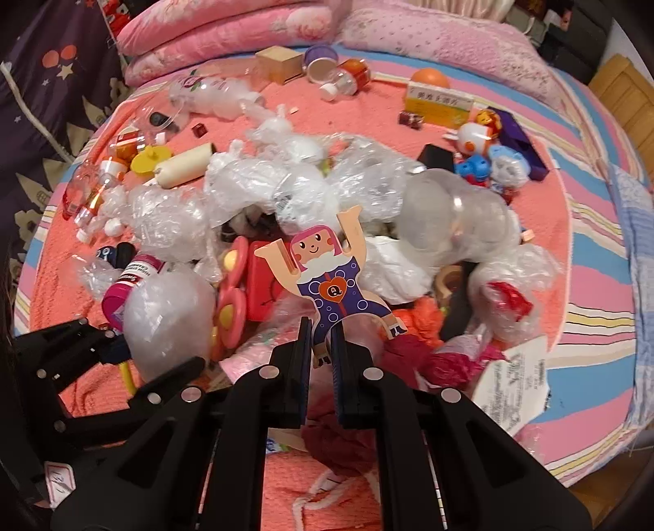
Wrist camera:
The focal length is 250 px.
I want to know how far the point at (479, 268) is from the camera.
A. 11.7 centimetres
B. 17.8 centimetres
B.
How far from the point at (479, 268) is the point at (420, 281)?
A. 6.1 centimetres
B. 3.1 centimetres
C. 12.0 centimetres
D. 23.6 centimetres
A.
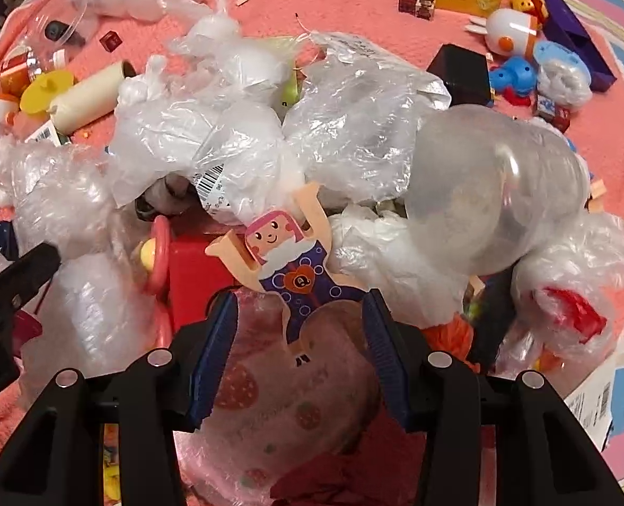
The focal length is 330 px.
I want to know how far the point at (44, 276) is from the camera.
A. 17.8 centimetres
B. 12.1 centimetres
B.
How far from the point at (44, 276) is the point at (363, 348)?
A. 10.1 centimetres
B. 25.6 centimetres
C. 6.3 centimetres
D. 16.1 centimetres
D.
